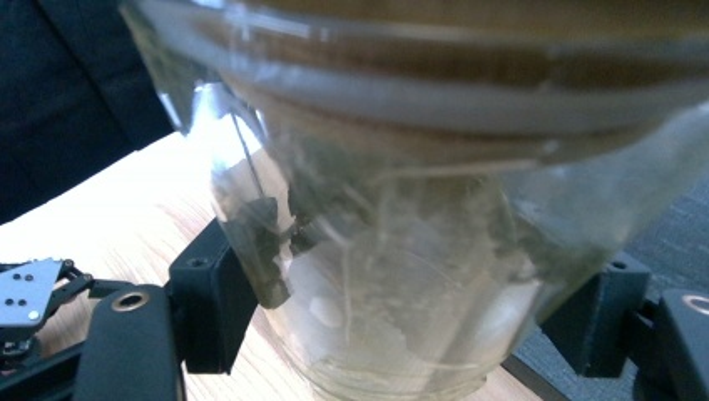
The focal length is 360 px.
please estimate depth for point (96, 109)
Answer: approx. 40.2 in
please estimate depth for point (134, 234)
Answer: approx. 17.6 in
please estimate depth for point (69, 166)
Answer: approx. 41.1 in
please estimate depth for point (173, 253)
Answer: approx. 16.7 in
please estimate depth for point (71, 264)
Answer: approx. 14.0 in
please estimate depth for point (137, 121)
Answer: approx. 44.1 in
